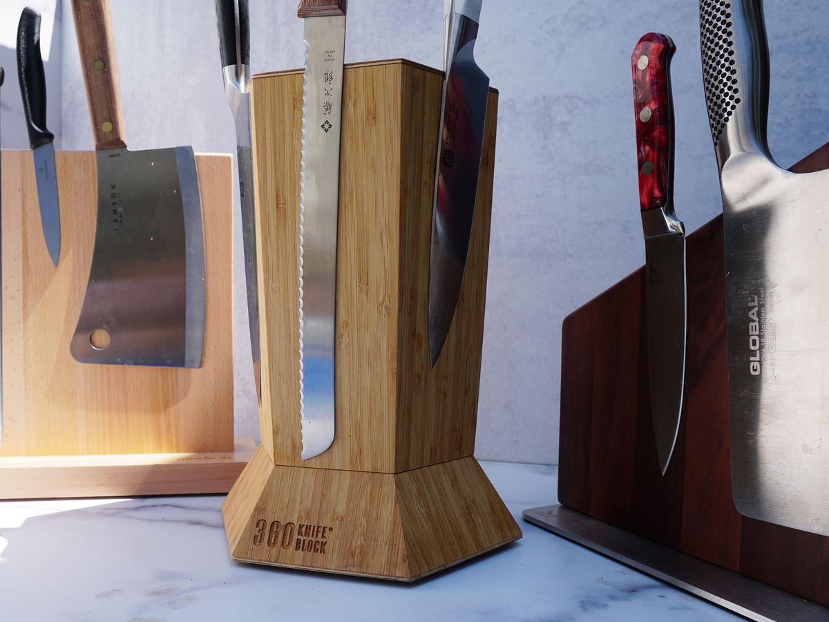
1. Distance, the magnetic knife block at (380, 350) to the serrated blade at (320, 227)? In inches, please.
Around 2.9 in.
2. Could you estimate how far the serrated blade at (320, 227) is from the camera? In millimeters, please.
The serrated blade at (320, 227) sits about 518 mm away.
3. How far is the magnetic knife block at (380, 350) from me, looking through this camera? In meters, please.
The magnetic knife block at (380, 350) sits about 0.517 m away.
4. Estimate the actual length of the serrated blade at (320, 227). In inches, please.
My estimate is 9.4 in.
